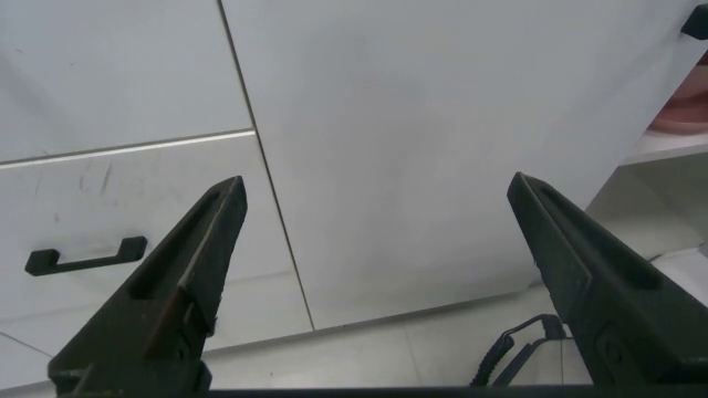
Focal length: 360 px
Question: What's the camera depth reading for the drawer handle at <87, 259>?
Options: 23.1 cm | 36.4 cm
Answer: 36.4 cm

Question: Not the pixel distance, the real one: how far is the drawer handle at <87, 259> from the spot at pixel <584, 312>?
Options: 17.5 cm | 27.3 cm | 42.5 cm
Answer: 42.5 cm

Question: I want to know how far the spot at pixel <328, 337> is from the spot at pixel <252, 232>.
Options: 9.4 cm | 42.1 cm | 19.8 cm | 89.1 cm
Answer: 42.1 cm

Question: Estimate the distance between the camera and the spot at pixel <589, 181>.
Options: 44.6 cm | 89.1 cm
Answer: 44.6 cm

Question: What's the distance to the spot at pixel <252, 232> from the camera position?
Options: 58.6 cm | 38.0 cm | 90.4 cm
Answer: 38.0 cm

